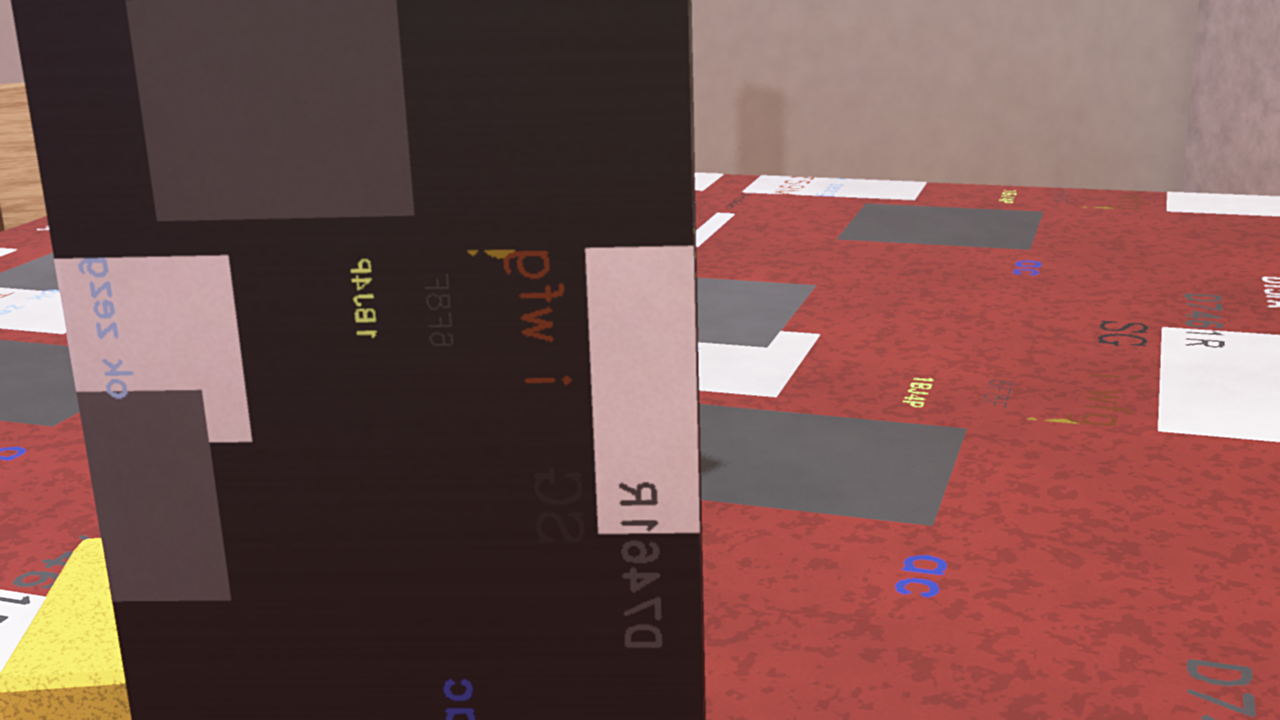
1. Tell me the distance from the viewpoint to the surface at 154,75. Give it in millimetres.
189 mm
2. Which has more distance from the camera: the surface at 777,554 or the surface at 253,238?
The surface at 777,554
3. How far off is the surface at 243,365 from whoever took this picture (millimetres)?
202 mm
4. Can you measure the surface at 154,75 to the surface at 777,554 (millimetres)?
247 mm
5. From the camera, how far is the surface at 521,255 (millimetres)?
195 mm
